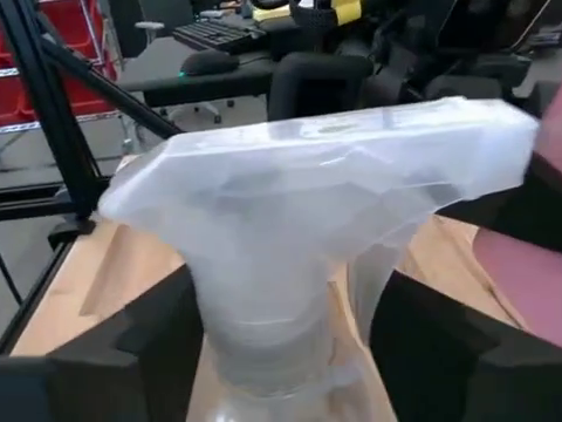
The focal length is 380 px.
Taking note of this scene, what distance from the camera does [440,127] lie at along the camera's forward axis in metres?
0.07

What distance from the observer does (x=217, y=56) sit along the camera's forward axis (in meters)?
0.75

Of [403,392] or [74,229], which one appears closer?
[403,392]

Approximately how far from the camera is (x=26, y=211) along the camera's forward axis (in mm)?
552

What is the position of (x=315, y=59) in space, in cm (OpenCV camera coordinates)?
(1.3, -6.0, 15.2)

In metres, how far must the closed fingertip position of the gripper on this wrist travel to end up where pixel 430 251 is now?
0.34

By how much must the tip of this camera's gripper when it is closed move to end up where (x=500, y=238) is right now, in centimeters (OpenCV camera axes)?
(7.8, -0.8, 3.6)

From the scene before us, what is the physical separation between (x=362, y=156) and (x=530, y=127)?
0.03 meters

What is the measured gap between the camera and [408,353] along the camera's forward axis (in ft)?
0.26

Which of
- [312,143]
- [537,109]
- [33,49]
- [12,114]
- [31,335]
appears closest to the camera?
[312,143]

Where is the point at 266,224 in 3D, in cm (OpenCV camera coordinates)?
(-0.3, 0.3, 7.6)

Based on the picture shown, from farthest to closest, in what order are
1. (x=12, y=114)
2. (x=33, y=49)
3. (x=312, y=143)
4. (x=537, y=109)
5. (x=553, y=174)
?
1. (x=12, y=114)
2. (x=33, y=49)
3. (x=537, y=109)
4. (x=553, y=174)
5. (x=312, y=143)

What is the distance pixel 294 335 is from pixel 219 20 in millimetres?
1152

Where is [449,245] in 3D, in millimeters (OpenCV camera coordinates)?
(177, 37, 417)

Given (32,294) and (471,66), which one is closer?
(471,66)

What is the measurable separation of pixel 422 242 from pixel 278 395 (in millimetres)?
359

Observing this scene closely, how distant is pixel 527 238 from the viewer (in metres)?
0.13

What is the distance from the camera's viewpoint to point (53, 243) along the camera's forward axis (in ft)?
1.57

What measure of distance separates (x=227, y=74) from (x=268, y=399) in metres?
0.74

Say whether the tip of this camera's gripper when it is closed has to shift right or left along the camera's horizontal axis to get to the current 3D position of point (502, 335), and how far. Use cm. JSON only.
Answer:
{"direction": "right", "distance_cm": 3.6}

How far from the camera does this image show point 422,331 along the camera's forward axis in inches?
2.97

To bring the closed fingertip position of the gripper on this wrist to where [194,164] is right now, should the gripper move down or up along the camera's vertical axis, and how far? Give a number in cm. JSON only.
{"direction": "up", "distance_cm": 2.7}

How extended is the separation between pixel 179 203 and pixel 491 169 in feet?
0.19

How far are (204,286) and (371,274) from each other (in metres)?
0.04

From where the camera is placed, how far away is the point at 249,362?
97mm

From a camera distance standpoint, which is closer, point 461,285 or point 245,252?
point 245,252

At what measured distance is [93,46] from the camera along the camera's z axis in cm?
201.3
